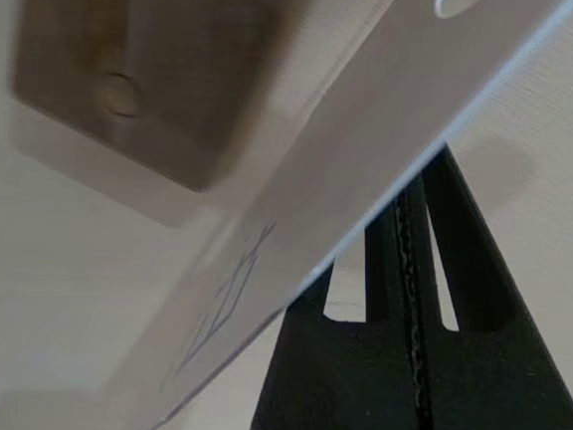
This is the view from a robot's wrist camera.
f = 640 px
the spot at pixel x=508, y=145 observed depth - 7 inches
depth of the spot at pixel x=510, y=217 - 7 inches
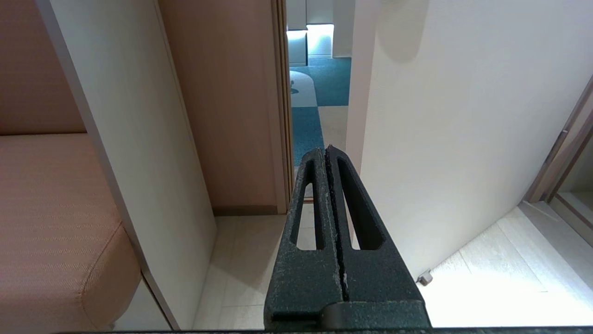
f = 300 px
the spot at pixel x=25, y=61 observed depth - 32 inches
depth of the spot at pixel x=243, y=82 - 36 inches
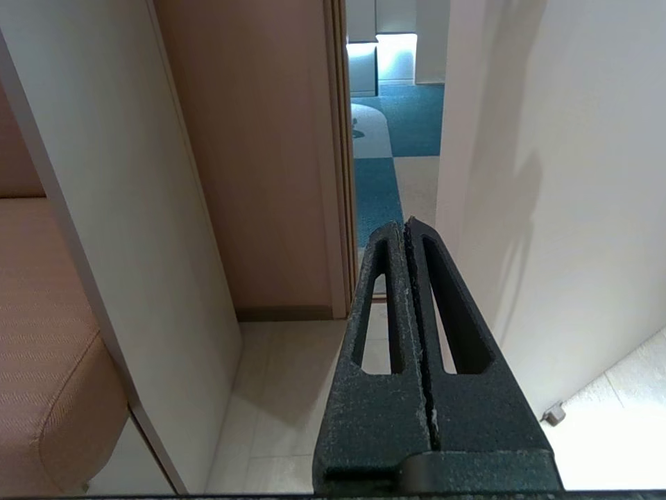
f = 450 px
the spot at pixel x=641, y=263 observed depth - 31 inches
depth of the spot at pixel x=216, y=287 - 40 inches
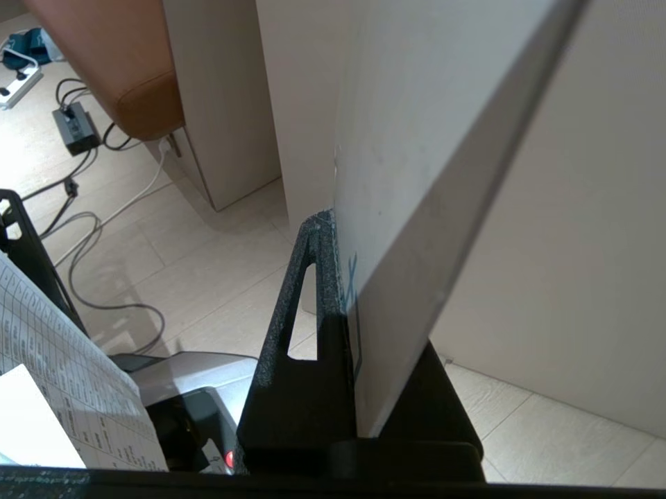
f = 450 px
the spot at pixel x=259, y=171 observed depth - 51 inches
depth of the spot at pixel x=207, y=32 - 37 inches
